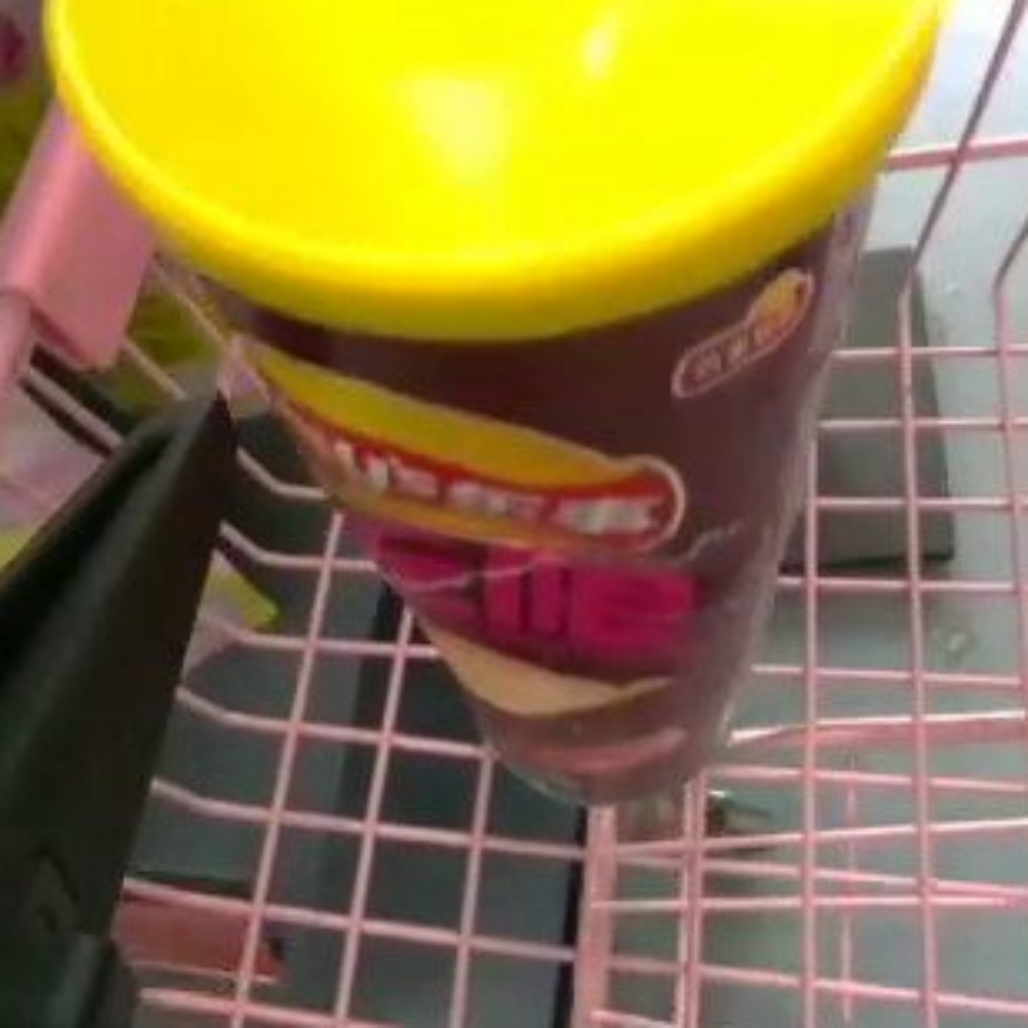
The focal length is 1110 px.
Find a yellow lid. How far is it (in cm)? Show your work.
Position in the image: (478, 98)
Edge pixels: (65, 103), (912, 103)
Span in the image = 912 - 65 = 847 px
Real span ≈ 5.8 cm
Depth = focal length × real span / span in the image = 1110 × 5.8 / 847 = 7.6 cm
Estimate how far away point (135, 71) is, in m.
0.077
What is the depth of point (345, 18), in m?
0.077
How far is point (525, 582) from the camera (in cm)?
12.7
